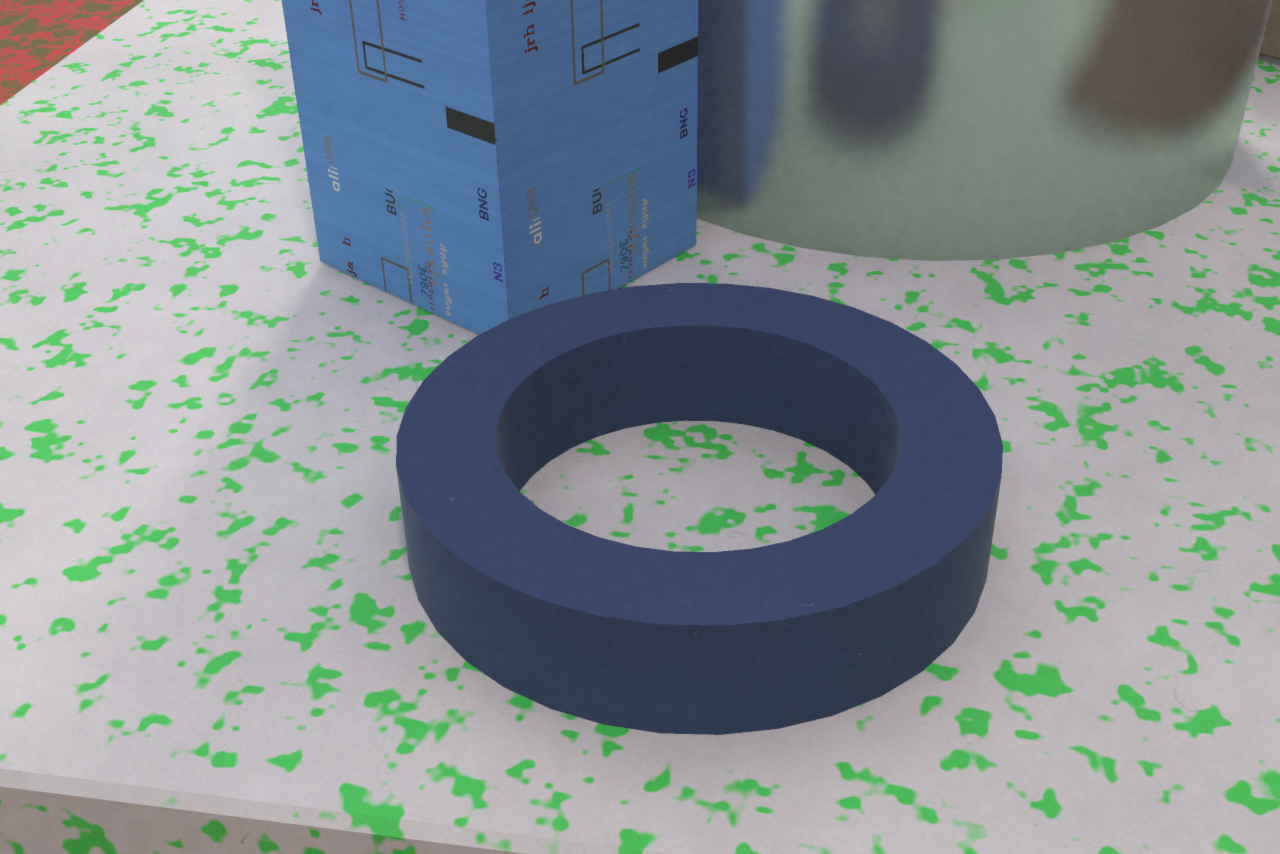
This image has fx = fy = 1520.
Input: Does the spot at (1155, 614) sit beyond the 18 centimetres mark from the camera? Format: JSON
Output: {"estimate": true}
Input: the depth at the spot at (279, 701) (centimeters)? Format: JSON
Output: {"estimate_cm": 26}
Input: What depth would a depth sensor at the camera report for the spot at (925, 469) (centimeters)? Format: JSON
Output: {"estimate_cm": 27}
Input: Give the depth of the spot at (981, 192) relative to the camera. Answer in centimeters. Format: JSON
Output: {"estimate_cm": 38}
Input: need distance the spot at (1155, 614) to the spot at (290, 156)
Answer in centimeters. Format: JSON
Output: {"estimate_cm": 29}
